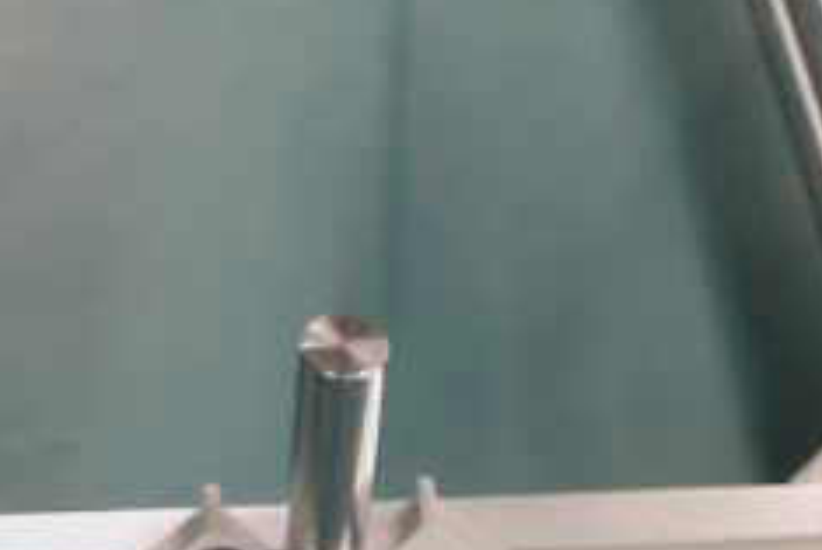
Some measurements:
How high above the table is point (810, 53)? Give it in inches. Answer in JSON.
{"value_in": 0.6}
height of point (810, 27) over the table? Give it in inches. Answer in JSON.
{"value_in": 0.8}
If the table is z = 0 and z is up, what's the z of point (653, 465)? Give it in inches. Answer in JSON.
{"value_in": 0.0}
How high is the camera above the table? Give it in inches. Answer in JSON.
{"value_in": 11.8}
